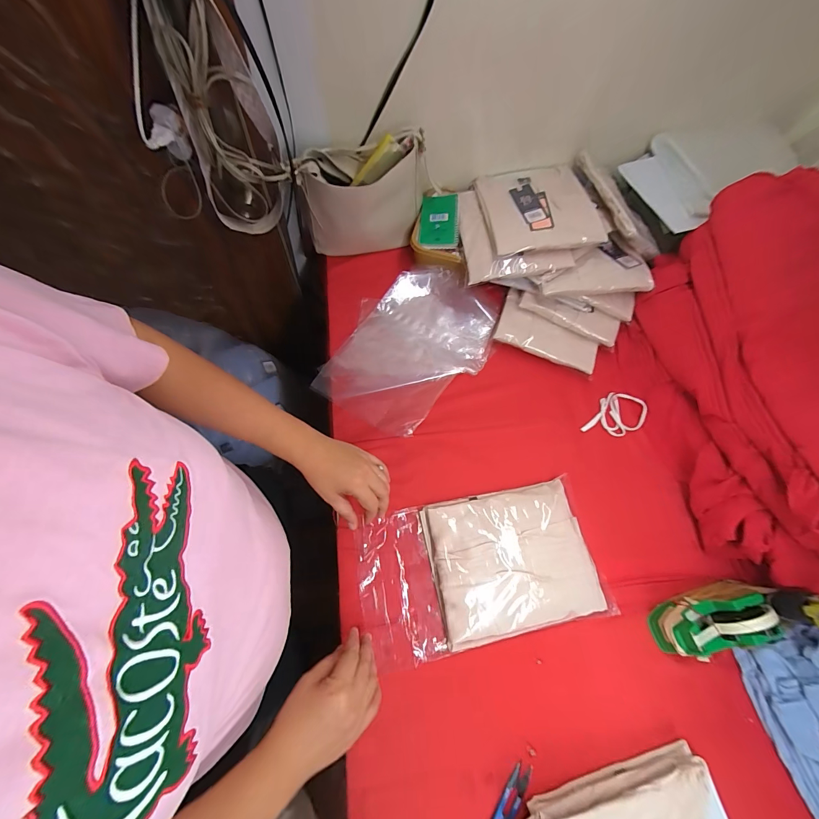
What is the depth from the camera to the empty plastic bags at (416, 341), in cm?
70.5
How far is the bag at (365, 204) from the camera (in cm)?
71.3
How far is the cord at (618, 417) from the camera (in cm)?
68.6
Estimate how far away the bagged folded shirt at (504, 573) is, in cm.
55.4
